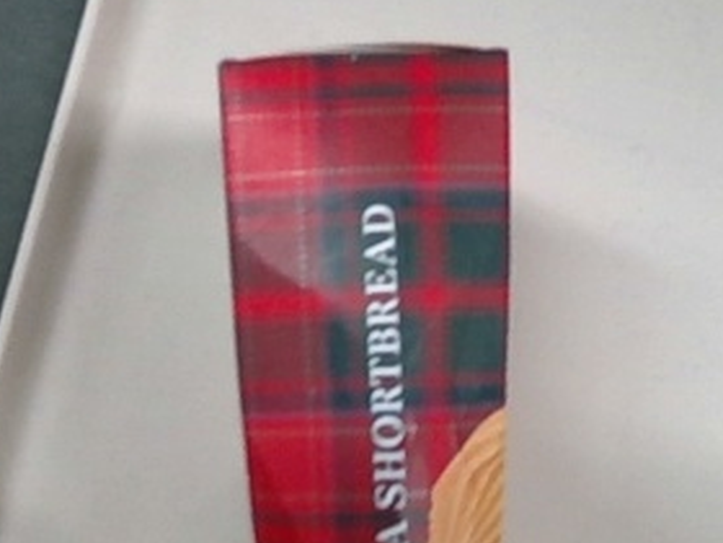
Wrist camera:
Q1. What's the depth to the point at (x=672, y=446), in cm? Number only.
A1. 24.3

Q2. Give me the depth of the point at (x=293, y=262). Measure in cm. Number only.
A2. 12.9

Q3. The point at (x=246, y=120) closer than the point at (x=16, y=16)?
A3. yes

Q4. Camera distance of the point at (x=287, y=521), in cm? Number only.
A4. 12.9

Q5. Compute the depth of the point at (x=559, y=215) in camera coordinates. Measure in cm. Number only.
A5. 24.0

